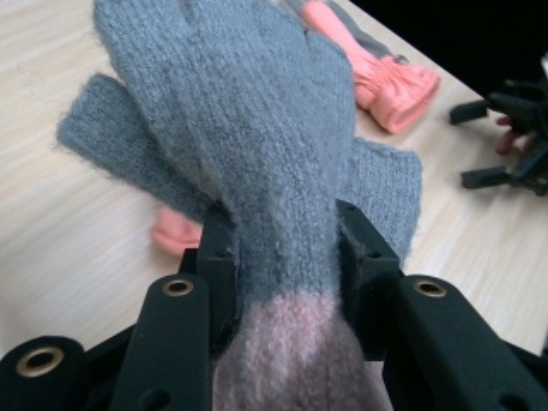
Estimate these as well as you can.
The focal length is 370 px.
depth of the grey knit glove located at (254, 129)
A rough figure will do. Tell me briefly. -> Its depth is about 4in.
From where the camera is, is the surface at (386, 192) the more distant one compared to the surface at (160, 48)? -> Yes.
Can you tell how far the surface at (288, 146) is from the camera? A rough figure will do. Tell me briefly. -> It's 4in away.
